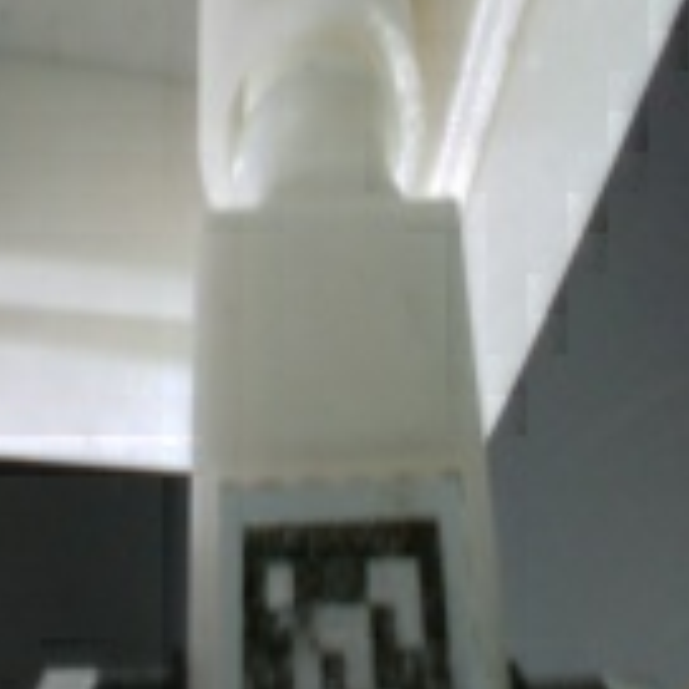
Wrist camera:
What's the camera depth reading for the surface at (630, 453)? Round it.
23cm.
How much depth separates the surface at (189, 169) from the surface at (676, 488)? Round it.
10cm.
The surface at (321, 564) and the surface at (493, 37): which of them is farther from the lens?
The surface at (493, 37).
